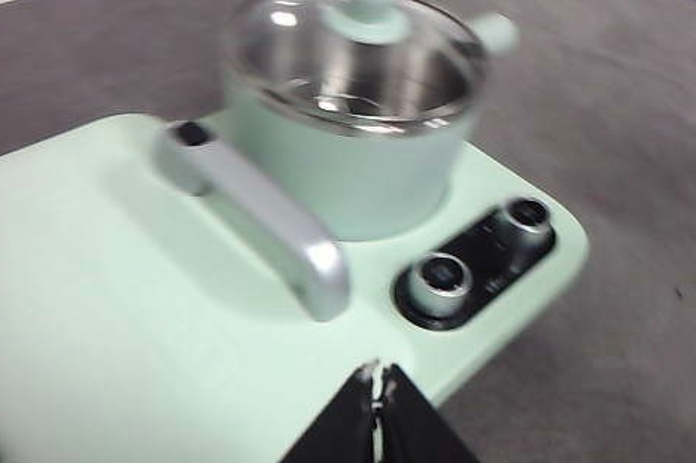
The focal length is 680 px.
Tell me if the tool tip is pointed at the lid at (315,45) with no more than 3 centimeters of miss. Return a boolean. False
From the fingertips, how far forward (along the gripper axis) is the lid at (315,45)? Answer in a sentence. Ignoring sideways offset, the lid at (315,45) is ahead of the fingertips along the gripper's axis by 37.2 centimeters.
